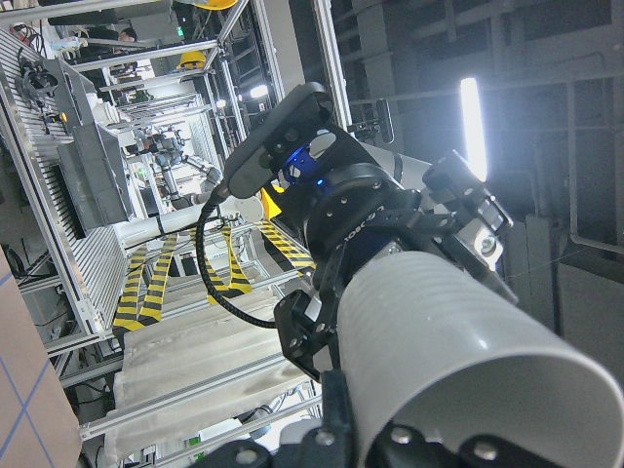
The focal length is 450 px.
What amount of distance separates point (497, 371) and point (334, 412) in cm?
7.1

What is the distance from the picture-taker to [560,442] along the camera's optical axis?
149mm

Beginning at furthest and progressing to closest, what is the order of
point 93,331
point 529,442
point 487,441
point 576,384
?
point 93,331 → point 529,442 → point 576,384 → point 487,441

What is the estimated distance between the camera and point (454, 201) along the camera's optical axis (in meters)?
0.23

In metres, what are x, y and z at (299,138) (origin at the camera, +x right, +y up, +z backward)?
(-0.009, 0.061, -0.284)

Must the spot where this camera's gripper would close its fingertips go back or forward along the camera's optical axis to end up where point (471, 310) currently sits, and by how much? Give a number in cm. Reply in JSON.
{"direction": "back", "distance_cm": 3.2}

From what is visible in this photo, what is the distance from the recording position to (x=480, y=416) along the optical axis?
0.561 feet

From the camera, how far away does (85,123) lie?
6.960 feet

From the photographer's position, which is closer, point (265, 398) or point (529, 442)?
point (529, 442)

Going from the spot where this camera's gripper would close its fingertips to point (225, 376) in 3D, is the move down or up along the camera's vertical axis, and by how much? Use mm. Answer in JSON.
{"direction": "down", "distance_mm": 368}

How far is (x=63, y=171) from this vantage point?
1.76m

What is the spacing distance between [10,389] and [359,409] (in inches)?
40.99

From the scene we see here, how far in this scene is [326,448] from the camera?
0.11 meters

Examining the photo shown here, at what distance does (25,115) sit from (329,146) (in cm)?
176.0

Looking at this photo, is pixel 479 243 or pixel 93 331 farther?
pixel 93 331

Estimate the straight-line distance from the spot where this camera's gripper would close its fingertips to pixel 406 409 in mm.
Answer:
32

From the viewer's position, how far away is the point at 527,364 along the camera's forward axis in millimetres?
153

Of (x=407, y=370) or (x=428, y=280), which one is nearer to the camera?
(x=407, y=370)

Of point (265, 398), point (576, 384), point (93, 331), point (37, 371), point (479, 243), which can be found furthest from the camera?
point (265, 398)

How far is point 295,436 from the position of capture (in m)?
0.13

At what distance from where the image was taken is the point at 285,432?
12.9 centimetres

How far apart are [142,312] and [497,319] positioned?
195.0 cm

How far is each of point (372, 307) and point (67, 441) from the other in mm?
1242

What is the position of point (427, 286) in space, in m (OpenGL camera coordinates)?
(0.038, -0.017, -0.151)

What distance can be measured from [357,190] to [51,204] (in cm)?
168.6

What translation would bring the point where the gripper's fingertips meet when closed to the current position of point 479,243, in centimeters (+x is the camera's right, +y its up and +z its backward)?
(6.2, 5.4, -4.5)

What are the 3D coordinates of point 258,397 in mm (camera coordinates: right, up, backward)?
(-275, -794, -2225)
